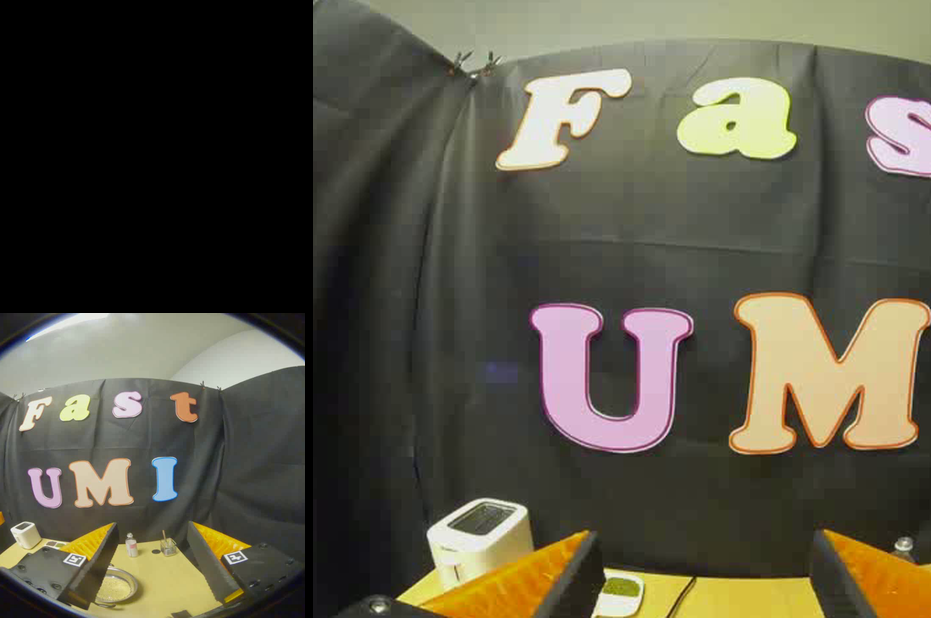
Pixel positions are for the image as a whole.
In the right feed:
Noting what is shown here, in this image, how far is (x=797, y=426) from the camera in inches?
25.12

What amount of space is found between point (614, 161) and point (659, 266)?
273 mm

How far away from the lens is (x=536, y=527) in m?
0.770

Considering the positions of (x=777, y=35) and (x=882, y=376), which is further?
(x=777, y=35)

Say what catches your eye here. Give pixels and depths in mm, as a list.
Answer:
- toaster (477, 537): 586 mm

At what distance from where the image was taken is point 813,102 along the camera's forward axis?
70.0cm

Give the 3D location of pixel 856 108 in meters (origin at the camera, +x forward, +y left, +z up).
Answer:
(0.685, -0.449, 0.490)

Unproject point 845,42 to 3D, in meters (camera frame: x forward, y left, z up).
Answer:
(0.758, -0.502, 0.797)

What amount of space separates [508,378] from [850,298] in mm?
668

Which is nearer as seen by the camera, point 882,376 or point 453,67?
point 882,376

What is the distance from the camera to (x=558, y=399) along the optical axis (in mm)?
778

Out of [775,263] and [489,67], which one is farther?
[489,67]

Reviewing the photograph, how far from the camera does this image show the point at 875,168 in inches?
25.99

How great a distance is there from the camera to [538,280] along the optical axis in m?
0.822

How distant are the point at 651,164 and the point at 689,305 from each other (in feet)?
1.082

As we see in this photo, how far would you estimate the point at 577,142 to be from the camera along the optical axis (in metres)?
0.841

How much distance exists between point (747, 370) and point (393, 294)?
0.772m

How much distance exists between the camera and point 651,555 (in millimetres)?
690
